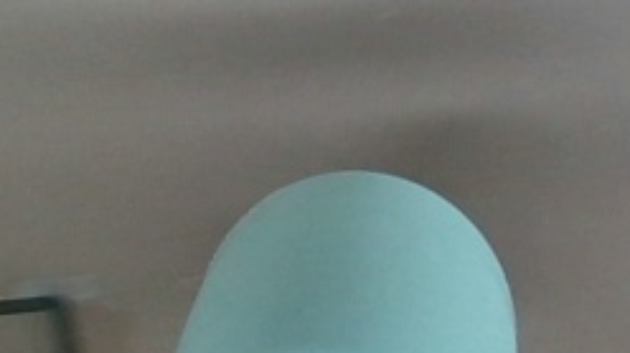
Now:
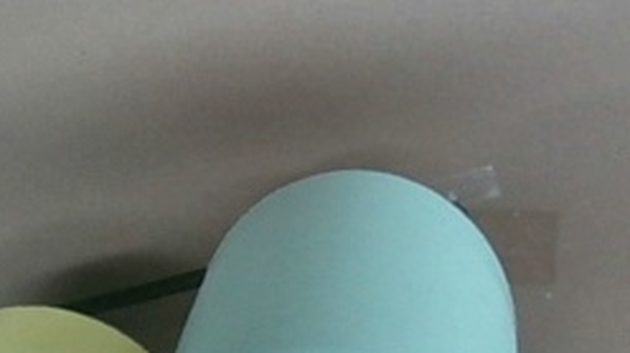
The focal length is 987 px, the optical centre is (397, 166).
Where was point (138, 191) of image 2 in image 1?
out of view
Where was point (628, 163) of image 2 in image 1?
[179, 292]
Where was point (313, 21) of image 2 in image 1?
out of view
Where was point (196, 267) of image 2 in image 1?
out of view
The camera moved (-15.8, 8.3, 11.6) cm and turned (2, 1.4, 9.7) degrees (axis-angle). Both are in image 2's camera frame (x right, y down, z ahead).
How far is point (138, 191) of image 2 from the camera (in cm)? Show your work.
Match in image 1: out of view, so can't triangulate
Depth ≈ 28.7 cm
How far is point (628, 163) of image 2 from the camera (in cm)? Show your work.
Match in image 1: (179, 292)
Lens distortion: small
Without the rotation = (179, 292) rotated by (-2, -1.4, -9.7) degrees = (180, 365)
Shift in x = 180 − 628 = -448 px
Pixels from centre = 180 − 397 = -217 px
Depth = (focal length × move right − pixels from centre × move ahead) ÷ shift = (987 × (-15.8) − (-217) × 11.6) ÷ (-448) = (-15594.6 − (-2517.2)) ÷ (-448) = -13077.4 ÷ (-448) = 29.2 cm
